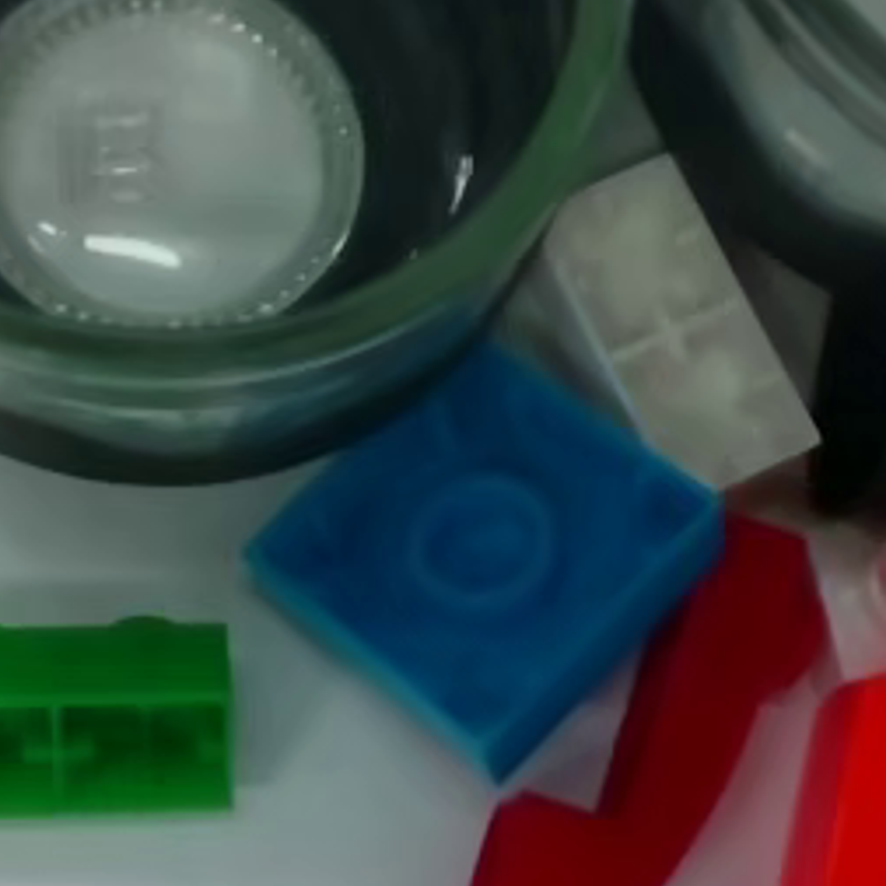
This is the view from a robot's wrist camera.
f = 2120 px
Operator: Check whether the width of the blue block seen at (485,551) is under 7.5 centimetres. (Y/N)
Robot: Y
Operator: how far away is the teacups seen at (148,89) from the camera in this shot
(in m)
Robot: 0.214
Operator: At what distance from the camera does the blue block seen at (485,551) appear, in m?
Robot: 0.197
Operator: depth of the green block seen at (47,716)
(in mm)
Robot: 190
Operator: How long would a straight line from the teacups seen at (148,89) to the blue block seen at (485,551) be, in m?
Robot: 0.060
